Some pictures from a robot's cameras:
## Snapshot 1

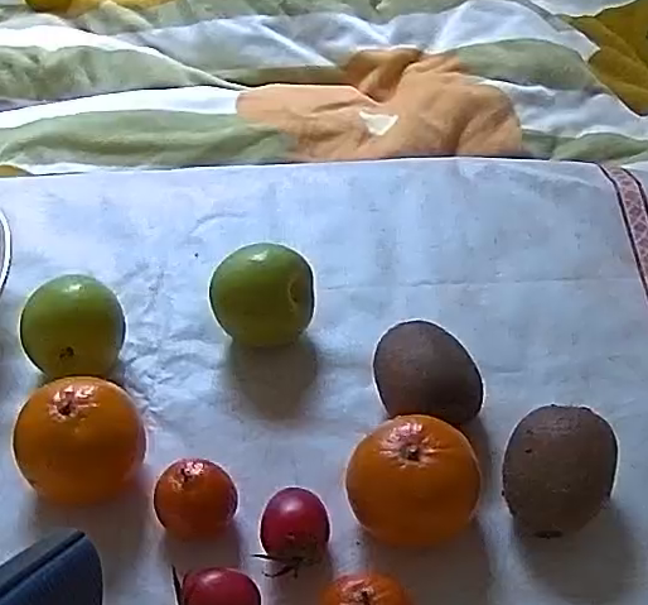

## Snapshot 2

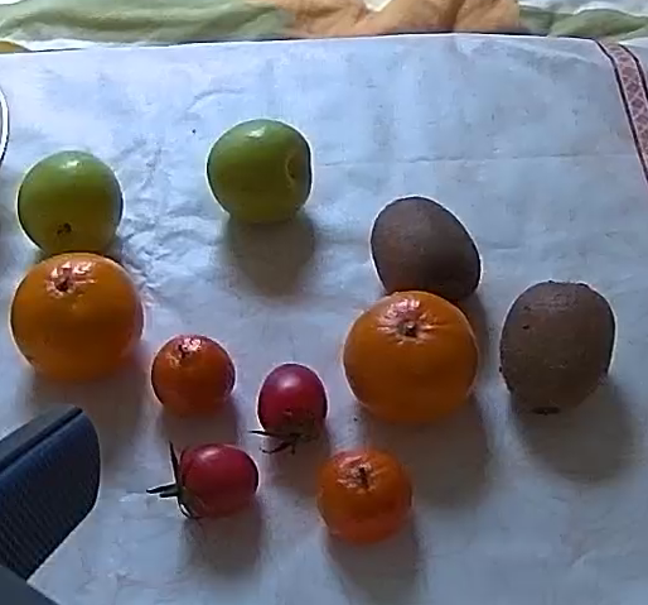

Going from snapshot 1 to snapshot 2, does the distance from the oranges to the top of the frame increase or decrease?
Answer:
Decrease.
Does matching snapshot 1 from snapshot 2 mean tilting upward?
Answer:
Yes.
